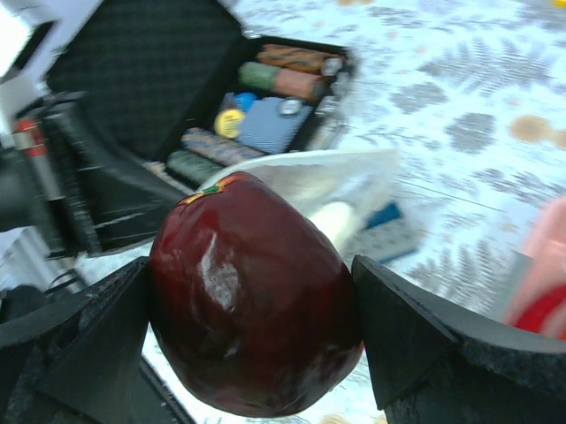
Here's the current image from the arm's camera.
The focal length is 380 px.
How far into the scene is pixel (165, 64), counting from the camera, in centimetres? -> ~61.5cm
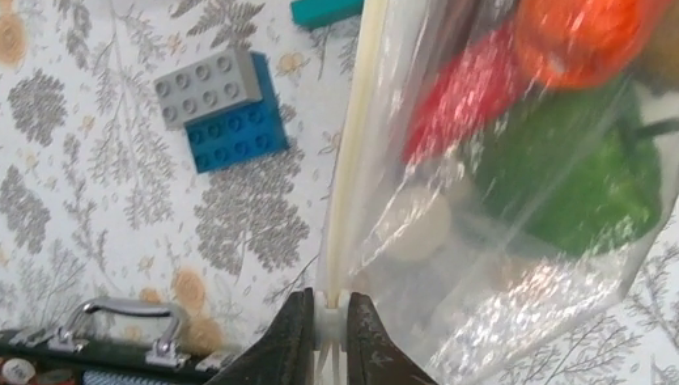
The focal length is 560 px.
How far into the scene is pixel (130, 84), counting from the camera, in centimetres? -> ~41.7cm
